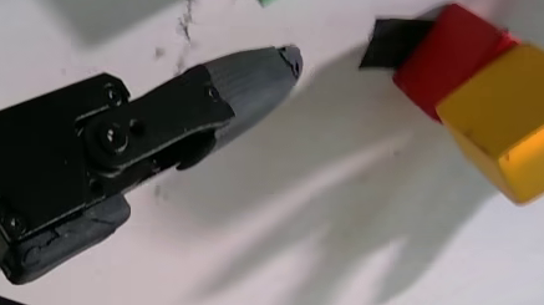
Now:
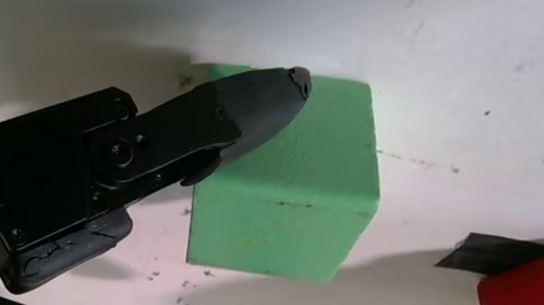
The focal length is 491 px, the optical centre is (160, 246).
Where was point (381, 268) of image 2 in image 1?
[318, 85]
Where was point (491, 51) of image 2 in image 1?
out of view
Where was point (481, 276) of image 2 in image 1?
[392, 72]
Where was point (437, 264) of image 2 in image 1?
[360, 66]
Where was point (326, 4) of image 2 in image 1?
out of view
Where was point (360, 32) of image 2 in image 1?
out of view
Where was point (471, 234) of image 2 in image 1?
[376, 21]
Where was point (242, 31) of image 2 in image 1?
out of view
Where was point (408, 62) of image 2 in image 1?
out of view
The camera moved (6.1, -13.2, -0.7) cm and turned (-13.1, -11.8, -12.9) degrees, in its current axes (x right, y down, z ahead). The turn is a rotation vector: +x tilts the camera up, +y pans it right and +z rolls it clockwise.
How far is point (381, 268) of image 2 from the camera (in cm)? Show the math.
Match in image 1: (318, 85)
Lens distortion: small
Corrected for the turn = (318, 85) rotated by (13.1, 11.8, 12.9) degrees = (520, -15)
Parallax in y = -15 - 268 = -283 px
Pixels from centre = -15 - 246 = -261 px
Depth = (focal length * move down - pixels from centre * move ahead) / parallax = (491 * (-13.2) - (-261) * (-0.7)) / (-283) = (-6481.2 - 182.7) / (-283) = -6663.9 / (-283) = 23.5 cm
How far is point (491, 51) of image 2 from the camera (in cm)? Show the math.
Match in image 1: out of view, so can't triangulate
Estimated depth: about 13.5 cm
